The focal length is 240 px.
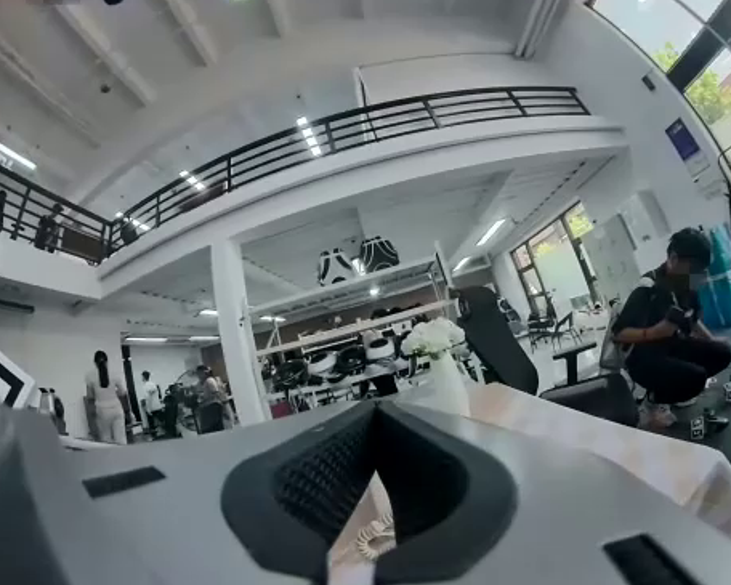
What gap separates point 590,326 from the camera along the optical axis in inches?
128.58

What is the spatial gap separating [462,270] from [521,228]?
5.673 ft

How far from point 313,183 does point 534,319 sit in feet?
17.111

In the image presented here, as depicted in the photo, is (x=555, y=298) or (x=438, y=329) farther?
(x=555, y=298)

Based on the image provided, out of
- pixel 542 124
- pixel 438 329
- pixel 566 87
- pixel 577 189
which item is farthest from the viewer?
pixel 577 189

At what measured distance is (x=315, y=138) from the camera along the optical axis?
2.721m

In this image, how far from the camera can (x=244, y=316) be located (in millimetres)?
2241

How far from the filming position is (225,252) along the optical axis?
228.1 cm

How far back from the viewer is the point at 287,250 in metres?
3.640

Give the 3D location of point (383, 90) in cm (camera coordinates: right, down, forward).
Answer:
(22.7, -290.6, 284.3)

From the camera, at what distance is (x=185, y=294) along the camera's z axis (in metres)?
3.971

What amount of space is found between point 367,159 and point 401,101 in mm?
1254

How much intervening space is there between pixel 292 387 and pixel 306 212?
1655 mm

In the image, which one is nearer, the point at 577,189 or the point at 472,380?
the point at 472,380

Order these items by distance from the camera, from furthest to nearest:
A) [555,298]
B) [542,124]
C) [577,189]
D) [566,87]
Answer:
1. [555,298]
2. [577,189]
3. [566,87]
4. [542,124]

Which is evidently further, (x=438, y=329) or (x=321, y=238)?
(x=321, y=238)

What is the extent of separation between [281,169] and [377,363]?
2460mm

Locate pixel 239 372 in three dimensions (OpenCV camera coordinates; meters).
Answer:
(-1.155, 0.737, 2.054)

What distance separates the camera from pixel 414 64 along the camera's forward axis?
2.850 metres

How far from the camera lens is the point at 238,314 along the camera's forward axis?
219.1cm

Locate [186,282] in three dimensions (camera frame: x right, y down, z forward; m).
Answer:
(-2.956, -0.135, 3.536)

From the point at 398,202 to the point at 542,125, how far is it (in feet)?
6.558

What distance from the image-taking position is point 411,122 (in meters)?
2.503
